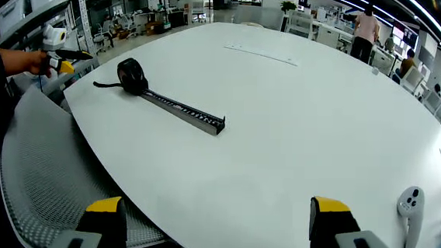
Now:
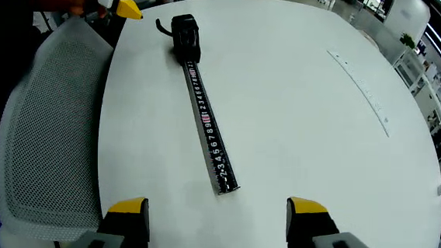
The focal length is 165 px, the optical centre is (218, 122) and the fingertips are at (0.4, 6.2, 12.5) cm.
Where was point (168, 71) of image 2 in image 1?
[129, 102]
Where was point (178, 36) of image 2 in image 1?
[129, 74]
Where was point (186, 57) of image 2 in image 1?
[139, 88]
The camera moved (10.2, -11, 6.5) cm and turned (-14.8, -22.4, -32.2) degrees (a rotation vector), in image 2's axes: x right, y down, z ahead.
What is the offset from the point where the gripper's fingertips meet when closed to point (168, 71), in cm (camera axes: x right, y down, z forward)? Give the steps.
Match in image 1: (129, 102)
Lens distortion: too large to triangulate
Depth by eye ≈ 29.5 cm
Right of the camera ≈ -9.8 cm
Down from the camera ≈ -9.9 cm
From the fingertips = (right, down, depth) − fingertips = (-9.8, -9.9, 29.5) − (0.4, 6.2, 12.5) = (-10.2, -16.1, 17.0) cm
Would the fingertips close on that exact spot? no
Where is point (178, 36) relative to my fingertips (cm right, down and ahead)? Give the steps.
Match in image 1: (129, 74)
Lens distortion: too large to triangulate
Depth by eye ≈ 26.0 cm
Right of the camera ≈ -7.2 cm
Down from the camera ≈ -15.5 cm
From the fingertips = (right, down, depth) − fingertips = (-7.2, -15.5, 26.0) − (0.4, 6.2, 12.5) = (-7.6, -21.7, 13.5) cm
Would the fingertips close on that exact spot? no
